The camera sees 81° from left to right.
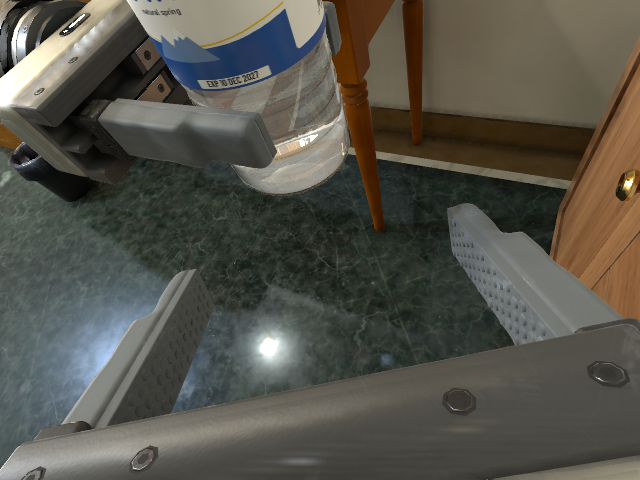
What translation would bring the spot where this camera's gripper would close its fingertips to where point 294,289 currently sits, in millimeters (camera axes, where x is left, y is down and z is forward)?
(82, 147, 1027)

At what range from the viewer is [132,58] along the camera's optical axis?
0.578ft

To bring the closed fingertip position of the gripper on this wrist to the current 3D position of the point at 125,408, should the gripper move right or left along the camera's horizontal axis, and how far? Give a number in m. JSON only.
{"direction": "left", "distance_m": 0.051}

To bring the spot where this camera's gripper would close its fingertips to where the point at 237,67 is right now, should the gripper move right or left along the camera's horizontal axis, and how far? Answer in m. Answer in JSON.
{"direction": "left", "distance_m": 0.029}

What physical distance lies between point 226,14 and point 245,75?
2.0cm

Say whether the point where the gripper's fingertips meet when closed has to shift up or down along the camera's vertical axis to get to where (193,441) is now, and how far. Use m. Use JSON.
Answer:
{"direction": "down", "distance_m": 0.025}

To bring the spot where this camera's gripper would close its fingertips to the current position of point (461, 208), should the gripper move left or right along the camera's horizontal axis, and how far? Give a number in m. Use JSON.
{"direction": "right", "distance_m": 0.050}

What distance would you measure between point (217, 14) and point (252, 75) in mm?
21

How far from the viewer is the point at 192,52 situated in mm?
121

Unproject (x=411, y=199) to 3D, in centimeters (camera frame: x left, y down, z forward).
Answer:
(-30.6, -13.6, 125.7)

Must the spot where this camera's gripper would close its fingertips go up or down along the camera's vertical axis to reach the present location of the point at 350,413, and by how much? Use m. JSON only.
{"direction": "down", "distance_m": 0.019}

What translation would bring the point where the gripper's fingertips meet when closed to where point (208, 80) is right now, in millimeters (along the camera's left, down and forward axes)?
(40, -63, -23)

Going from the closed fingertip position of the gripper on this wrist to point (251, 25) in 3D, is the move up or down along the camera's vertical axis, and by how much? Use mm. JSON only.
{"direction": "up", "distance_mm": 74}

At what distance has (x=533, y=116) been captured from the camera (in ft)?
3.824

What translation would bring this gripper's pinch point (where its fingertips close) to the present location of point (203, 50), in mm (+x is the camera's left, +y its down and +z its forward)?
(39, -68, -33)

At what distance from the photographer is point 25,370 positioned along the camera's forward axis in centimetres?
125.8

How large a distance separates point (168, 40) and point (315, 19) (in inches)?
1.94

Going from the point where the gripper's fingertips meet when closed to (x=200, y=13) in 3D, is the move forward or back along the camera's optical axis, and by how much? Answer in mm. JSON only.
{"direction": "back", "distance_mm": 43}

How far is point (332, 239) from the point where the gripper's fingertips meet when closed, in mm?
1095

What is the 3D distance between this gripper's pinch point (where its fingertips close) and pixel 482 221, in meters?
0.061
